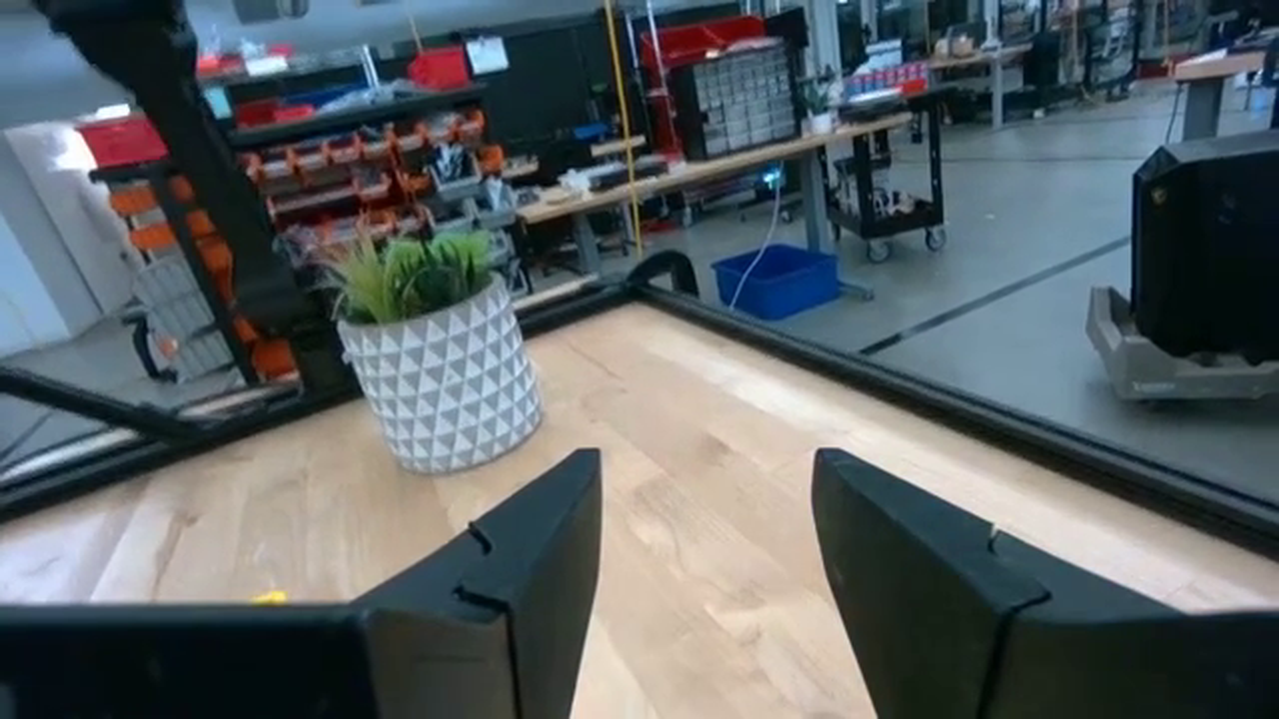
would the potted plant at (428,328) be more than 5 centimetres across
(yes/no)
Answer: Yes
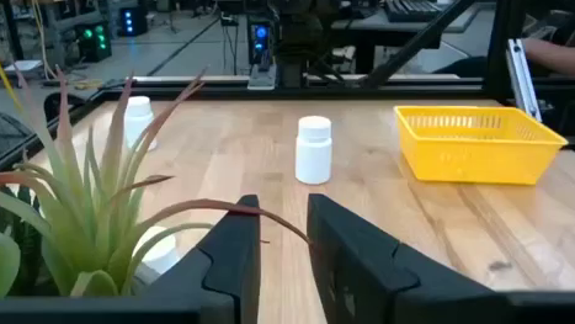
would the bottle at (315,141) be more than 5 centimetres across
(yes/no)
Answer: No
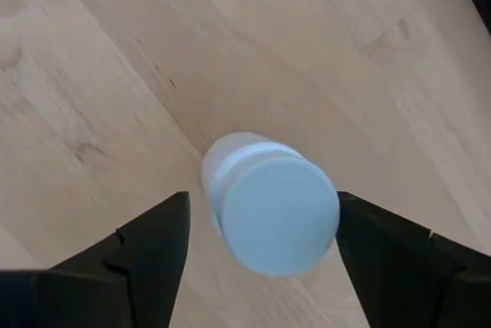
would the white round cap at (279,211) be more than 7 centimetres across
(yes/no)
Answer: No
